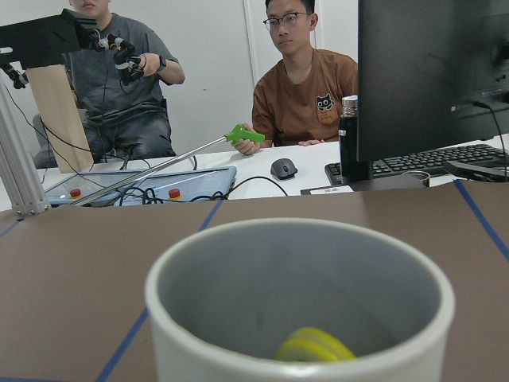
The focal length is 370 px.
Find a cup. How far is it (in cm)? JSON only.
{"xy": [244, 282], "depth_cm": 14.4}
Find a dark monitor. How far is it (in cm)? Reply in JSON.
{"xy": [433, 56], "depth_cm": 61.0}
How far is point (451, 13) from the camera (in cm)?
58.9
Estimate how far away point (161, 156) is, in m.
1.520
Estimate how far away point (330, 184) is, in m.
0.945
